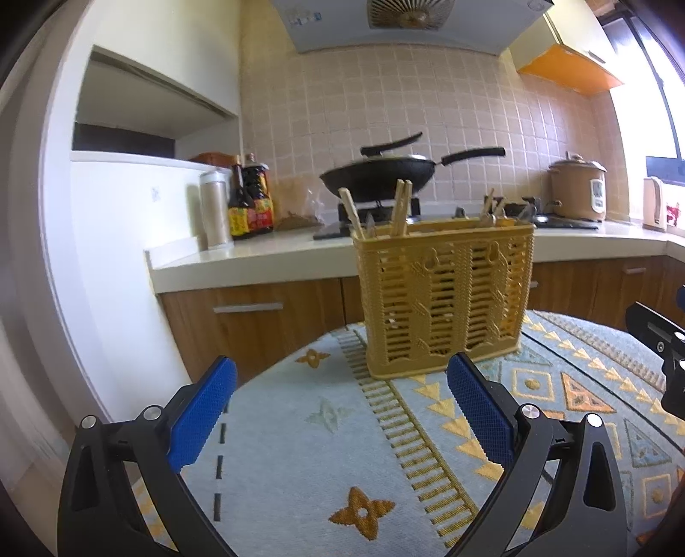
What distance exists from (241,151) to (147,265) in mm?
668

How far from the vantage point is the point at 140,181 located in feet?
1.332

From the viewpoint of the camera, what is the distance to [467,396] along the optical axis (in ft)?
0.282

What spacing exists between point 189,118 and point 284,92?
391 millimetres

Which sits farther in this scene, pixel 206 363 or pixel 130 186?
pixel 206 363

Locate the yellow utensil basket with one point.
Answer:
(443, 299)

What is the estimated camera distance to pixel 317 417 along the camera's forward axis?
22.0cm

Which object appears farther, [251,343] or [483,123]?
[483,123]

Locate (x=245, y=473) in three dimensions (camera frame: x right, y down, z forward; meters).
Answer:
(-0.077, 0.151, 0.160)

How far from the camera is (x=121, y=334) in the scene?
35.5cm

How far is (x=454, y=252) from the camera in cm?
21.5

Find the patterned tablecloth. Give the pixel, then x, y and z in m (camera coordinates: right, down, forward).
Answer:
(300,450), at (-0.035, 0.137, 0.185)

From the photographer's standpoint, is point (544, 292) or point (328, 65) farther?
point (328, 65)

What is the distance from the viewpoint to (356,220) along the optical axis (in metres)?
0.215

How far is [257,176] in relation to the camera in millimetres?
821

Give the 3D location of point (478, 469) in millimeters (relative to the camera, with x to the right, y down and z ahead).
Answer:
(99, 134, 137)

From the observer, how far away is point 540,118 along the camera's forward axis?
2.461ft

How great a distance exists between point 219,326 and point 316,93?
2.997 feet

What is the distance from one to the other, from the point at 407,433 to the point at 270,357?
364 mm
